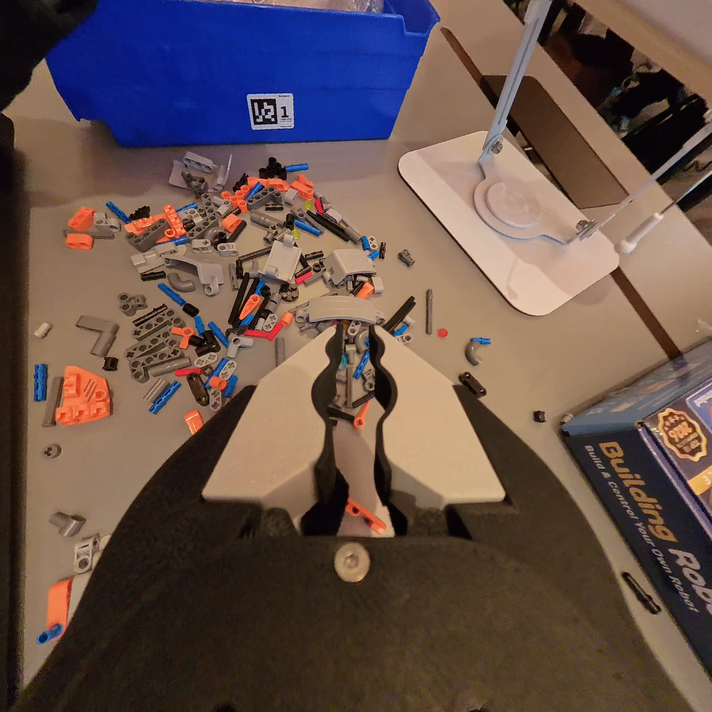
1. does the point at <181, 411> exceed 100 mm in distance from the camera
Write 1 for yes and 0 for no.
1
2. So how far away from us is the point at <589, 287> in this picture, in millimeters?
303 mm
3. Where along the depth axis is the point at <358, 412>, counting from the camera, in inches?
8.6 in
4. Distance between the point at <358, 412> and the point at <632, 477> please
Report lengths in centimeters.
18.2 cm
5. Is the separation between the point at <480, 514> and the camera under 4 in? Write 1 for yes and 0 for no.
1
